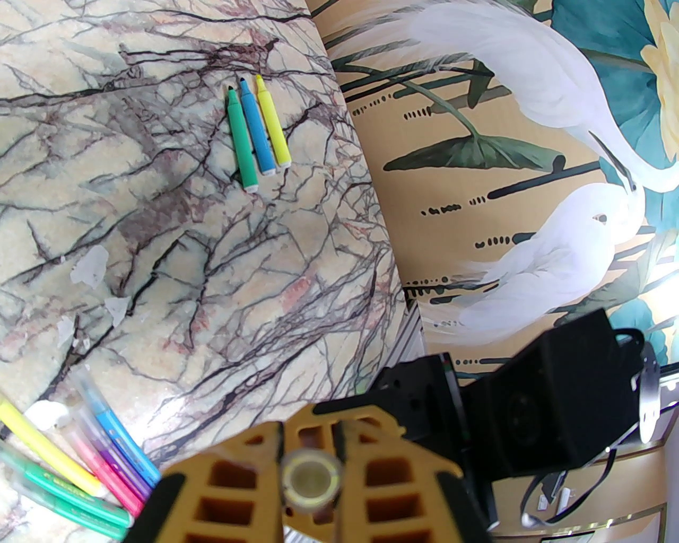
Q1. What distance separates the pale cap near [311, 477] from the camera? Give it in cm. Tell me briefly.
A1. In camera coordinates, the pale cap near [311, 477] has a depth of 6.6 centimeters.

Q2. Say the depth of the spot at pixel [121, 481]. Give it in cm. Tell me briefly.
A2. From where the picture was taken, the spot at pixel [121, 481] is about 19.1 centimeters away.

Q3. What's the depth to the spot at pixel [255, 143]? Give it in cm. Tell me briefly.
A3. In this image, the depth of the spot at pixel [255, 143] is roughly 36.7 centimeters.

